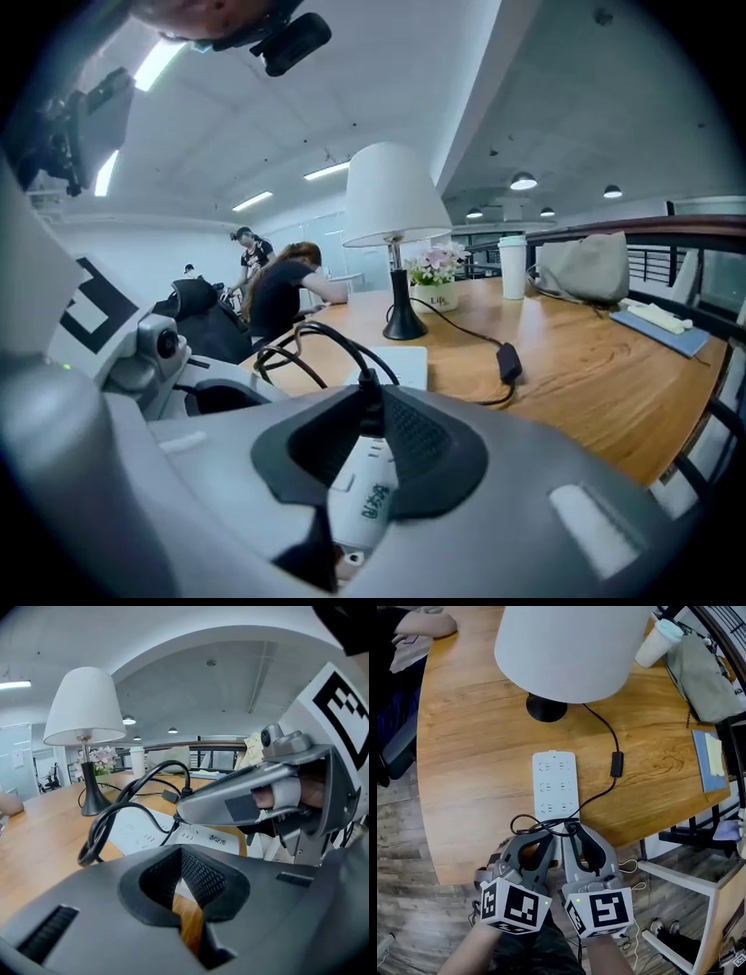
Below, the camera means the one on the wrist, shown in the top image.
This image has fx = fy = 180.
Q: Is the surface at (513, 228) farther from the camera than the black plug at pixel (370, 409), or is it the other way around?
A: the surface at (513, 228)
Q: the surface at (286, 238) or the surface at (413, 414) nearer to camera
A: the surface at (413, 414)
Q: distance the surface at (477, 240) and the surface at (414, 418)
Round it.
A: 22ft
Q: which of the surface at (275, 399) and the surface at (477, 240) does the camera see from farther away
A: the surface at (477, 240)
Q: What's the distance from my viewpoint to the surface at (259, 165)? Round it.
A: 10ft
Q: Check whether the distance from the camera to the surface at (414, 418) exceeds 0.5ft.
A: no
